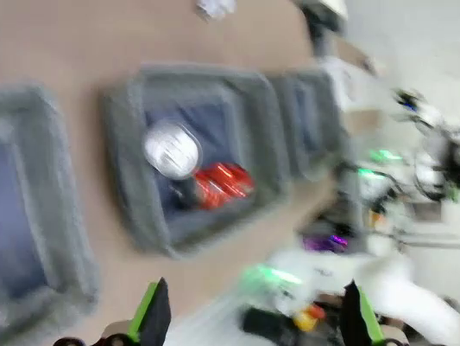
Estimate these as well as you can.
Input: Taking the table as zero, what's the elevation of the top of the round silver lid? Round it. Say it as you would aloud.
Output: twelve centimetres
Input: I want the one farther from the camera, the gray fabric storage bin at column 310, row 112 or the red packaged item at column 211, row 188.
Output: the gray fabric storage bin
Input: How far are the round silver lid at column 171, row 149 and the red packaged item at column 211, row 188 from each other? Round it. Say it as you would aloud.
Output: fourteen centimetres
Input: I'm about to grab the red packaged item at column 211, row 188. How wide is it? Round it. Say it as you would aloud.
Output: six centimetres
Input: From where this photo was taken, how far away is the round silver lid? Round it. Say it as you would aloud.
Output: thirty-one centimetres
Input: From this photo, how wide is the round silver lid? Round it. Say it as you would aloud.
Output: six centimetres
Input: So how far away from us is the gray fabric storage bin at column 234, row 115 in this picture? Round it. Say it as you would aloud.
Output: fifty-four centimetres
